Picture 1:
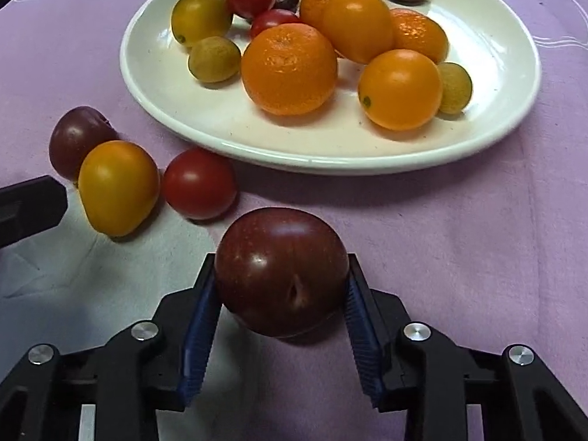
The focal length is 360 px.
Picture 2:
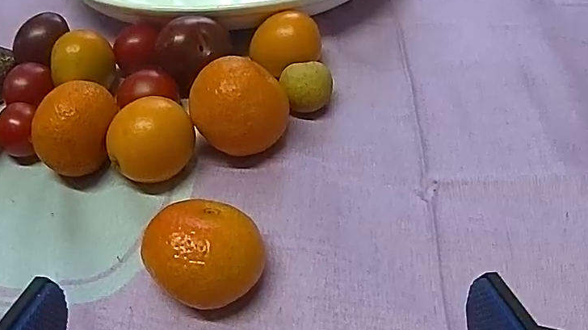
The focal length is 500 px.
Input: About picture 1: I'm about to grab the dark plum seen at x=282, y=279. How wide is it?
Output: Measured across, the dark plum seen at x=282, y=279 comes to 4.0 cm.
